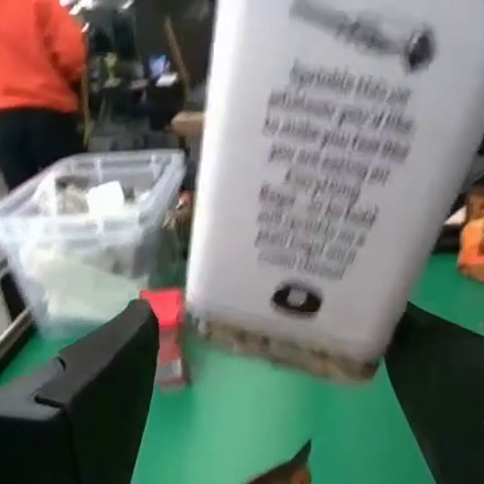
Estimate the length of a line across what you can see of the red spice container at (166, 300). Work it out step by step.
True span ≈ 10.1 cm
Edges: (161, 291), (167, 387)
Span in the image = sqrt((167 - 161)^2 + (387 - 291)^2) = 96 px
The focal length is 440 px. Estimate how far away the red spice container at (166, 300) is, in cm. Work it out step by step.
Depth = focal length * true span / span in the image = 440 * 10.1 / 96 = 46.3 cm
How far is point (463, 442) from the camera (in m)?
0.07
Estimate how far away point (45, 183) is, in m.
0.51
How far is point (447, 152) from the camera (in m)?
0.07
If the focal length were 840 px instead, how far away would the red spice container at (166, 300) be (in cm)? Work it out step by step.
Depth = focal length * true span / span in the image = 840 * 10.1 / 96 = 88.4 cm
